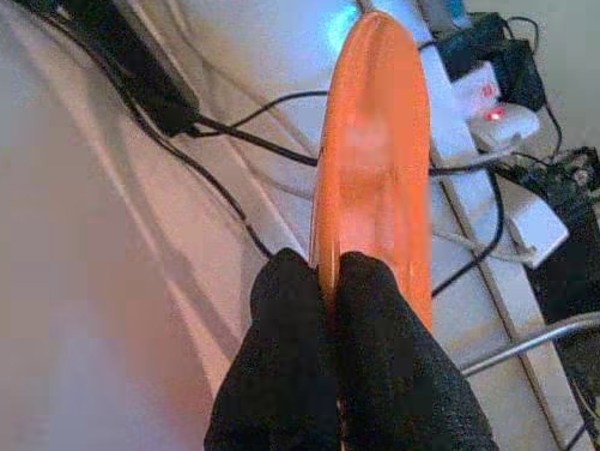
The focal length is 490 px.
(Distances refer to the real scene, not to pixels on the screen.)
### What's the spatial distance between the spot at pixel column 128, row 122 and the spot at pixel column 516, row 66?
414 mm.

### From the camera, how far is the spot at pixel column 495, row 198?
521 mm.

### how far away is the spot at pixel column 325, row 10 from the camera in this shot
434 mm.

### how far the spot at pixel column 113, row 4 from the spot at pixel column 495, row 198
405 mm.

### In this image, which is closer: the spot at pixel column 528, row 283 or the spot at pixel column 113, row 4?
The spot at pixel column 113, row 4.

### what is distance between the spot at pixel column 308, row 140 and the spot at pixel column 528, row 283
313 mm.

### the depth at the spot at pixel column 128, row 122?
349 mm.

### How far off is the spot at pixel column 308, row 140 from whoever took this picture?
475 mm.

